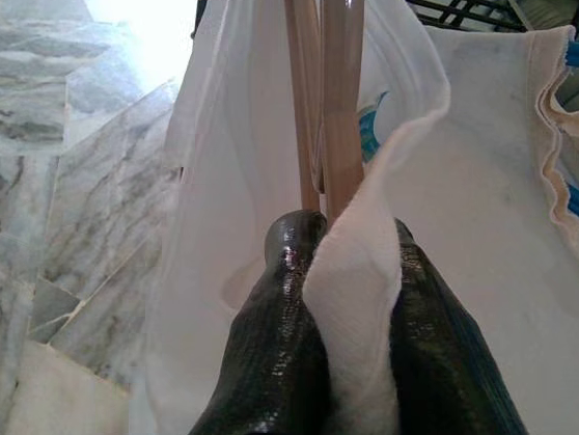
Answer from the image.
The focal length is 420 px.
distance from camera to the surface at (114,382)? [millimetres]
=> 727
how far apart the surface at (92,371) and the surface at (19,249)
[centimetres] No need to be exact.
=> 30
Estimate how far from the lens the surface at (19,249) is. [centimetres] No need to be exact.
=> 83
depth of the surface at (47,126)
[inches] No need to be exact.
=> 40
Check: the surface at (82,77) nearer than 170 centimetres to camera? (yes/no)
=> yes
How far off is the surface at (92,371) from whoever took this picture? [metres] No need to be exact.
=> 0.73
